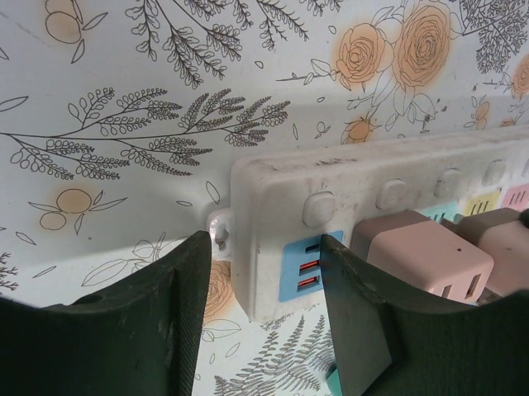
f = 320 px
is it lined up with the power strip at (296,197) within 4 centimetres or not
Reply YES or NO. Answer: YES
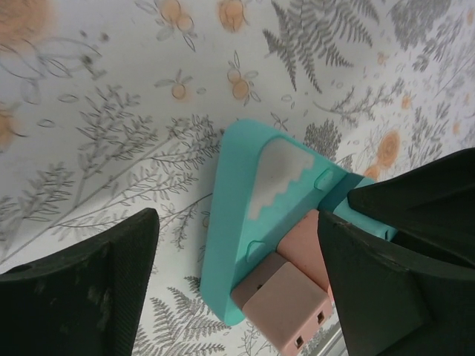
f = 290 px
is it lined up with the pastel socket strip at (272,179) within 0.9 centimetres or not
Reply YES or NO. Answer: NO
